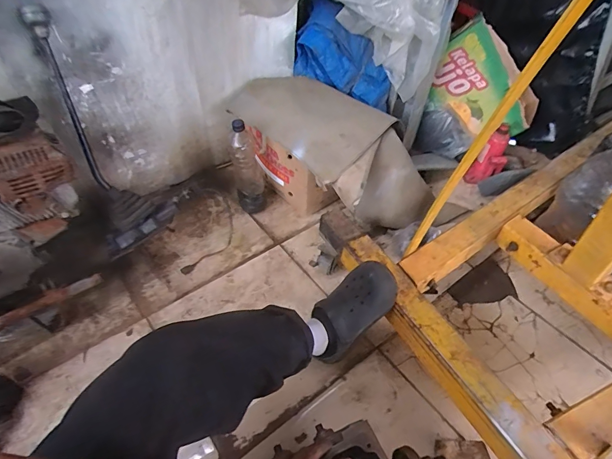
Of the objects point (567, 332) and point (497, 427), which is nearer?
point (497, 427)

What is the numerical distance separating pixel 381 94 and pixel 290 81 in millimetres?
328

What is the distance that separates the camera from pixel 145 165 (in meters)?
1.141

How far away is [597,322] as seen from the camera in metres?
0.833

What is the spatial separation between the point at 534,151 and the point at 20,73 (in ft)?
5.390

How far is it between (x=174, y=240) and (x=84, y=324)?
1.019ft

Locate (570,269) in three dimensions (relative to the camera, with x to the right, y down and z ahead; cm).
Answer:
(60.0, 9.1, 84.1)

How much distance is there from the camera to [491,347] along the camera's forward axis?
89.9 cm

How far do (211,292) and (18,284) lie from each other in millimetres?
415

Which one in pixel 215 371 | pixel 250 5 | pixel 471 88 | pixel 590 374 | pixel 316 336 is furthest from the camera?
pixel 471 88

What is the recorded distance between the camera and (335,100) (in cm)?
107.9

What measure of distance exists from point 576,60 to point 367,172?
0.861 m

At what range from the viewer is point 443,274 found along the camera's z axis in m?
0.892

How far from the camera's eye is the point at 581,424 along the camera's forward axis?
24.99 inches

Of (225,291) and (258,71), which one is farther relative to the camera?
(258,71)

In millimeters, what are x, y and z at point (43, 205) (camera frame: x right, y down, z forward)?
(-563, -51, 796)

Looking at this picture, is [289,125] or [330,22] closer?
[289,125]

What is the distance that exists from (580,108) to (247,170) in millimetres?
1139

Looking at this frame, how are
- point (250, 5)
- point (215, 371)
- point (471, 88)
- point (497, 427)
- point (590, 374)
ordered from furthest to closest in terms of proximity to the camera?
point (471, 88) > point (250, 5) > point (590, 374) > point (497, 427) > point (215, 371)

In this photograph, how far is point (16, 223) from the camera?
0.786m

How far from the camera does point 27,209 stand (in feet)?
2.564

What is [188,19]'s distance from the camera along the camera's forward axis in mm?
940

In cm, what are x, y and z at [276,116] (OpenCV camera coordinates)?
(-8.1, -30.6, 99.9)
